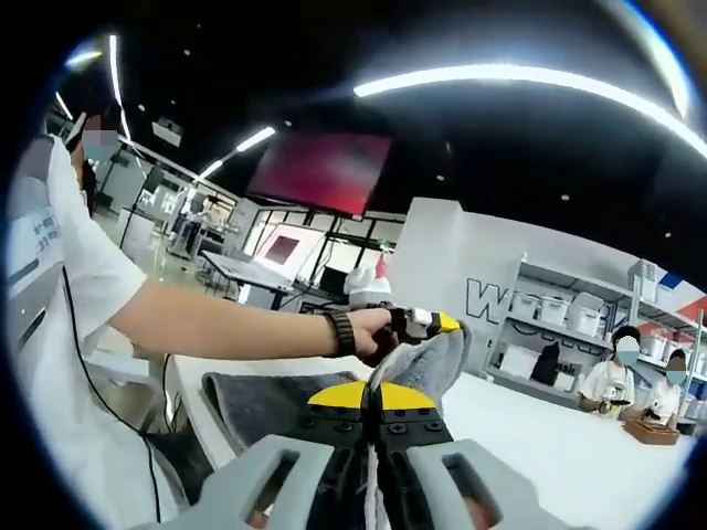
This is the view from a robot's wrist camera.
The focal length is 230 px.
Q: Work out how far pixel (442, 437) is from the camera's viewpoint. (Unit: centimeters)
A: 6.2 cm
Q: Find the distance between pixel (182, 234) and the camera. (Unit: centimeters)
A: 405.9 cm
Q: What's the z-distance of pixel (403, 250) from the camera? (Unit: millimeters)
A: 3116 mm
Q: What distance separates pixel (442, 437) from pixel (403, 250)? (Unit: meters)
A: 3.116 m
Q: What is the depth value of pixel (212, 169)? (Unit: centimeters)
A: 441.5 cm
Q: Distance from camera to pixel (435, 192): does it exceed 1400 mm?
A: yes
